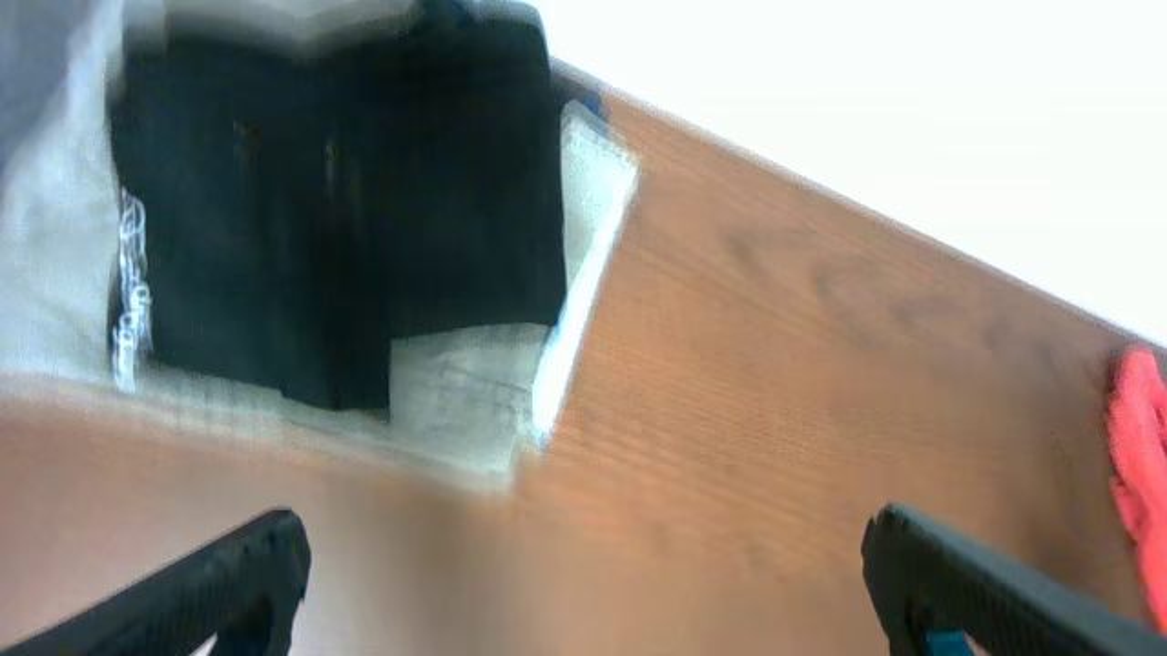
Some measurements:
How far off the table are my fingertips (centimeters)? I'd estimate 29.7 centimetres.
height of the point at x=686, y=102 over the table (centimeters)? It's 3.2 centimetres up.
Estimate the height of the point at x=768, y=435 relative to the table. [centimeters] Its height is 0.0 centimetres.
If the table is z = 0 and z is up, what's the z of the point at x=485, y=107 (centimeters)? It's 11.6 centimetres up.
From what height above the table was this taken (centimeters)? It's 38.9 centimetres up.
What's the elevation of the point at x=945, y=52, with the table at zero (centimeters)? Its height is 18.1 centimetres.
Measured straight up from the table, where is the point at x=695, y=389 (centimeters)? Its height is 0.0 centimetres.
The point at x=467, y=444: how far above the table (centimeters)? It's 5.2 centimetres up.
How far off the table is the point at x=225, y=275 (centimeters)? Its height is 7.8 centimetres.
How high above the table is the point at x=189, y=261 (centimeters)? Its height is 7.7 centimetres.
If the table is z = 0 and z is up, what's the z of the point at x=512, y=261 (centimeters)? It's 9.3 centimetres up.
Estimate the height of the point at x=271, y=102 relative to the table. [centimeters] It's 10.7 centimetres up.
